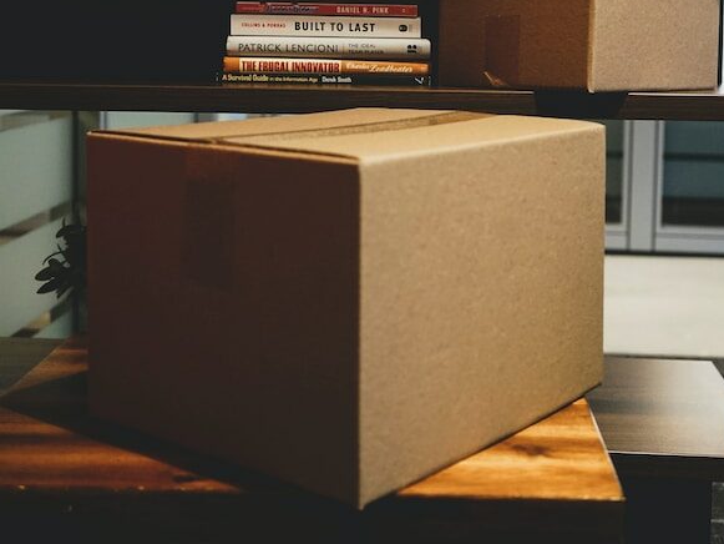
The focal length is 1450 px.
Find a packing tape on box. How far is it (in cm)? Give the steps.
Pixel: (208, 218)
Edges: (206, 151), (208, 287)
Span in the image = √((208 − 206)² + (287 − 151)²) = 136 px
Real span ≈ 11.5 cm
Depth = focal length × real span ÷ span in the image = 1450 × 11.5 ÷ 136 = 122.6 cm
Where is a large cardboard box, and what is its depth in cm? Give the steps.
Pixel: (345, 288)
Edges: (91, 303), (600, 270)
Span in the image = √((600 − 91)² + (303 − 270)²) = 510 px
Real span ≈ 43.1 cm
Depth = focal length × real span ÷ span in the image = 1450 × 43.1 ÷ 510 = 122.5 cm
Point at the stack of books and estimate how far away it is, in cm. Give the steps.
Pixel: (327, 44)
Edges: (227, 41), (429, 46)
Span in the image = √((429 − 227)² + (46 − 41)²) = 202 px
Real span ≈ 22.1 cm
Depth = focal length × real span ÷ span in the image = 1450 × 22.1 ÷ 202 = 158.6 cm
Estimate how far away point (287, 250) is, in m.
1.180
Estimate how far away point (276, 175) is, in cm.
118.2
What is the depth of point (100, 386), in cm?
132.3
